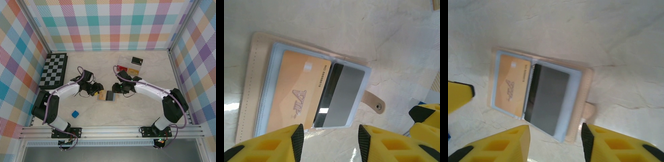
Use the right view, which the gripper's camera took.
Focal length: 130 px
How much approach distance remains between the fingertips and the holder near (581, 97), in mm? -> 72 mm
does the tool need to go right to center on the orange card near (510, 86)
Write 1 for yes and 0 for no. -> 0
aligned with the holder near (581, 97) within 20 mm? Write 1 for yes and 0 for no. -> 0
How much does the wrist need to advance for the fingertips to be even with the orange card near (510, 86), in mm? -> 107 mm
